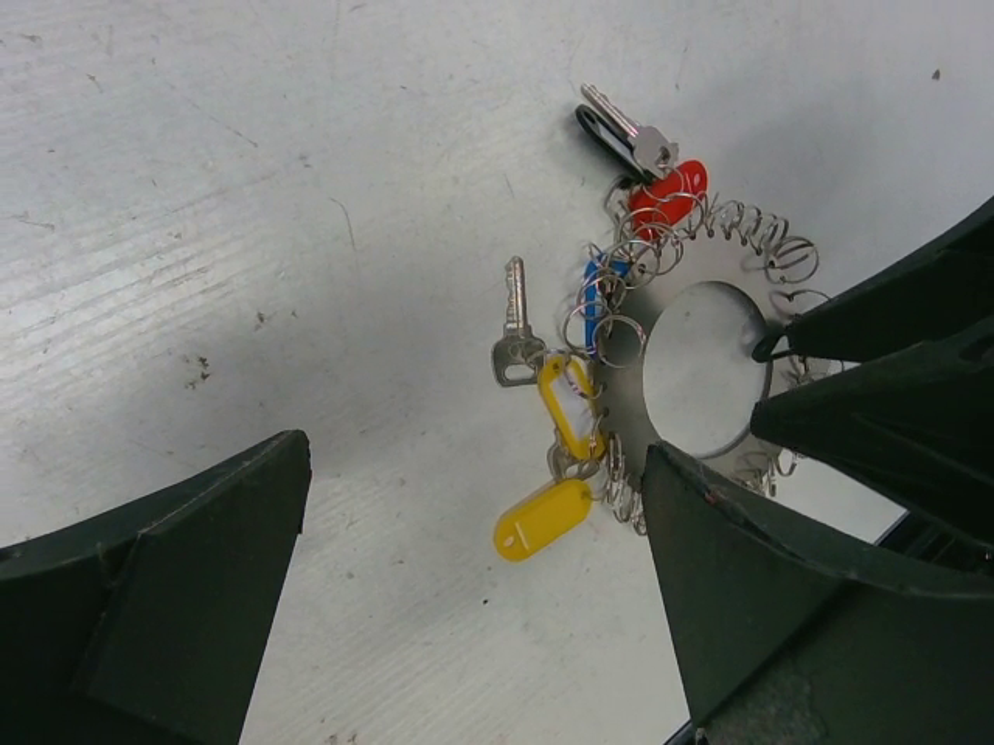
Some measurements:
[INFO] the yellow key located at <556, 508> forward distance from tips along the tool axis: 4.3 cm
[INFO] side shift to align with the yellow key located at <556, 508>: 3.1 cm to the right
